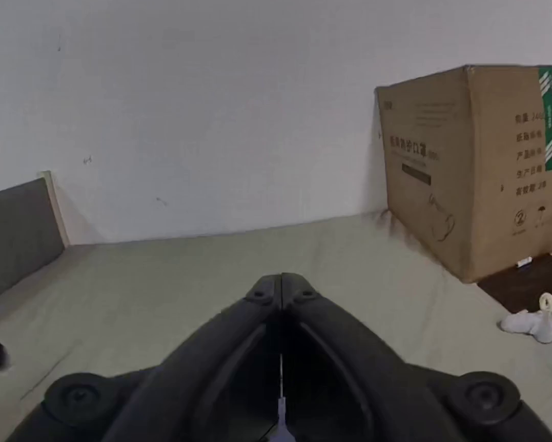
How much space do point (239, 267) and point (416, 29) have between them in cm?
111.4

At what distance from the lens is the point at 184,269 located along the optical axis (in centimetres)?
91.2

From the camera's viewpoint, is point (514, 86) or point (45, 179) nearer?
point (514, 86)

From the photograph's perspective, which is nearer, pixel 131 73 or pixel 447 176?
pixel 447 176

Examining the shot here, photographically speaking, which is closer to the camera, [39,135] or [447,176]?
[447,176]

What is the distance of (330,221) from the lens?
3.734 feet

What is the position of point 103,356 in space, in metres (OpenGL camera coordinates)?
(-0.370, -0.316, -0.537)

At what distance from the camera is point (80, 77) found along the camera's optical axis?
0.974m

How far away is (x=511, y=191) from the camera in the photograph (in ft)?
1.683

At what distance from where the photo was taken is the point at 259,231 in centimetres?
115.6

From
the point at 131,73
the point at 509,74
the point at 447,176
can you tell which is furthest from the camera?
the point at 131,73

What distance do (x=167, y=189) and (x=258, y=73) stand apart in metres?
0.597

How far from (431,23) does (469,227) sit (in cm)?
88.5

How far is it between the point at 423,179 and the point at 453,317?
0.415m

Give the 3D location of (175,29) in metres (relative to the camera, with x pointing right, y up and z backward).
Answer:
(-0.403, 0.725, -0.914)

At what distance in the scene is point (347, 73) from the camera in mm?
975

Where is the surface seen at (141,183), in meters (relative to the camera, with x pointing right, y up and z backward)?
(-0.566, 0.138, -1.137)

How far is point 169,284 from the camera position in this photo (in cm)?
82.9

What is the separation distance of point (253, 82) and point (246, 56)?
0.108 meters

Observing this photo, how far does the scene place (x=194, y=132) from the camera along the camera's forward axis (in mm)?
1061

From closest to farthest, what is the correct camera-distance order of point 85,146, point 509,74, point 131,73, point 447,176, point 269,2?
1. point 509,74
2. point 447,176
3. point 269,2
4. point 131,73
5. point 85,146

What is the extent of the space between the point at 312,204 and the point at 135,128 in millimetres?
791

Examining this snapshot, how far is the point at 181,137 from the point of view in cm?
106.8
